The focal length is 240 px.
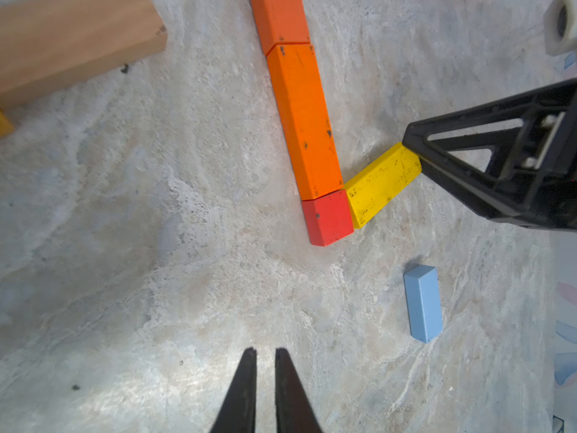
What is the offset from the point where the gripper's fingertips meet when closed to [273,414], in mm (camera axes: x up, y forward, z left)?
(-72, 66, 2)

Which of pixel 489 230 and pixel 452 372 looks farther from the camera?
pixel 489 230

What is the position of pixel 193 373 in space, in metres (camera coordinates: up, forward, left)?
(-0.083, 0.131, 0.054)

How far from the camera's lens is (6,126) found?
8.5cm

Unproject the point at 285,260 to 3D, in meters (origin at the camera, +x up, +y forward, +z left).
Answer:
(-0.028, 0.164, 0.003)

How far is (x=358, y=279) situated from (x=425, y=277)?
0.071 meters

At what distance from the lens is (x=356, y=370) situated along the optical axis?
0.203 metres

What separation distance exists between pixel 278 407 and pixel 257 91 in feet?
0.493

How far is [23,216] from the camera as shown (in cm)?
9.2

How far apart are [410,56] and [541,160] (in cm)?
14.7

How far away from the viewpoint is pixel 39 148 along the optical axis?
0.095m

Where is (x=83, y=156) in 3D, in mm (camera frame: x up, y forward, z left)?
(26, 103, 94)

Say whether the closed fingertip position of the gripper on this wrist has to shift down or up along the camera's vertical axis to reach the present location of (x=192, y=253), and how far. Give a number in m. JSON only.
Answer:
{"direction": "up", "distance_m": 0.033}

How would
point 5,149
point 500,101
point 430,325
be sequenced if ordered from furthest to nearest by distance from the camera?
point 430,325 > point 500,101 > point 5,149

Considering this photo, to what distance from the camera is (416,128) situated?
0.606 feet

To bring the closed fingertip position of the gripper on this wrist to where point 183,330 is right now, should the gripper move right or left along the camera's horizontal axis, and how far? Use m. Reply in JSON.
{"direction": "left", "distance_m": 0.049}

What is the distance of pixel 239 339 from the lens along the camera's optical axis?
0.146 m

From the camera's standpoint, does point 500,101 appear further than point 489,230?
No

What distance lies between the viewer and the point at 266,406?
15.7cm

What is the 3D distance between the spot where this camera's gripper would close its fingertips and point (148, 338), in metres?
0.069

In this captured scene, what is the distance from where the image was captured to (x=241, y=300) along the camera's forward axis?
0.147 metres

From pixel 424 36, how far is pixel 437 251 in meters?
0.200

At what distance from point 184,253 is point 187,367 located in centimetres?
6.0

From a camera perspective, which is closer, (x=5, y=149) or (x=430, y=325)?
(x=5, y=149)

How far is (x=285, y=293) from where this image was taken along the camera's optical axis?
0.164 m

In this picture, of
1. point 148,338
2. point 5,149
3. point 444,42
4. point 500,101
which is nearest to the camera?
point 5,149

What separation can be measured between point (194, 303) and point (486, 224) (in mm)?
364
